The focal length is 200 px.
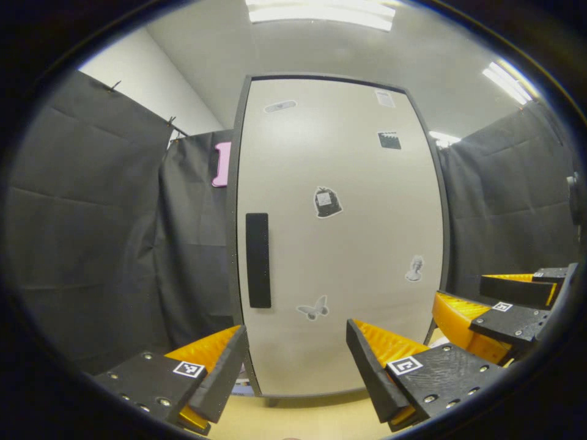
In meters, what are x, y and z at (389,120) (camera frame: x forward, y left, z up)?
(0.315, -0.196, 0.229)

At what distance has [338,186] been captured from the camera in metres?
0.30

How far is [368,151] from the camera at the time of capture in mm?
305

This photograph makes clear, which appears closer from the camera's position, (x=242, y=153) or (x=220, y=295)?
(x=242, y=153)

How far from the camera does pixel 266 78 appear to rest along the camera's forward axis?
336 mm

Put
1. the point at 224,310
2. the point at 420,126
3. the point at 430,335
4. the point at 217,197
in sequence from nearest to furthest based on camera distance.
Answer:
the point at 430,335 < the point at 420,126 < the point at 224,310 < the point at 217,197

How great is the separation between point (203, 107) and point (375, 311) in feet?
9.31

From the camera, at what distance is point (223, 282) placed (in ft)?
2.85

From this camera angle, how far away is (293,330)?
272 millimetres

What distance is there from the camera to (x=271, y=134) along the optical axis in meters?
0.31

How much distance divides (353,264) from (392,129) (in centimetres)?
29.8

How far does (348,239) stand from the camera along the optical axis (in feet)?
0.94

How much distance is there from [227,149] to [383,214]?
3.479 ft

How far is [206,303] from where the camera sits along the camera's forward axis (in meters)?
0.84

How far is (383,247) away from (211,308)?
0.92 metres

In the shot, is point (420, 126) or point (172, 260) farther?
point (172, 260)

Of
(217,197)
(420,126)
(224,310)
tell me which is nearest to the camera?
(420,126)

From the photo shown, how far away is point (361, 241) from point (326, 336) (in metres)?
0.19

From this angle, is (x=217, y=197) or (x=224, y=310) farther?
(x=217, y=197)

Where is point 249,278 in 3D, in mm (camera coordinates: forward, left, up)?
(269, 64, -98)

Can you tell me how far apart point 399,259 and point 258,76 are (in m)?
0.52

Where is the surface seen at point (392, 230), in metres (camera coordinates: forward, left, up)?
(0.290, -0.162, -0.019)

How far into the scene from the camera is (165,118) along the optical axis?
1.00m
